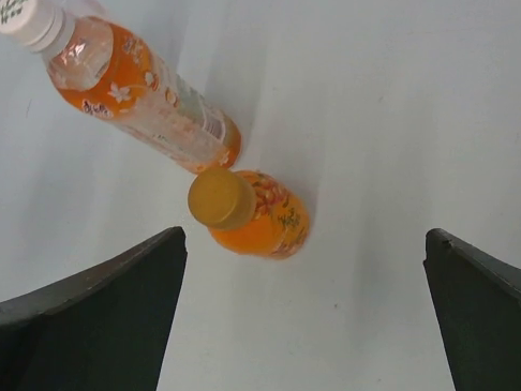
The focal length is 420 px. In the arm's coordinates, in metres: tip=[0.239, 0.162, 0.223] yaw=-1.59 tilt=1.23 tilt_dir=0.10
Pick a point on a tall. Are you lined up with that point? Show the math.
Tall: at (142, 90)
Where the gripper would land if lowered vertically: (389, 288)
Error right in the image ≈ -0.127 m
Error up in the image ≈ 0.114 m
Image right, in the arm's axes = (cos(yaw), sin(yaw)) = (cos(-1.59), sin(-1.59)) = (-0.019, -1.000)
Image up, in the arm's axes = (-sin(yaw), cos(yaw)) = (1.000, -0.019)
Move = error right · image right + error up · image up = -0.127 · (-0.019, -1.000) + 0.114 · (1.000, -0.019) = (0.116, 0.125) m
New position = tip + move = (0.239, 0.162) + (0.116, 0.125) = (0.355, 0.287) m
Length of the move = √(0.116² + 0.125²) = 0.171 m
Lined up (within 0.02 m)? 0.171 ≥ 0.02, so no
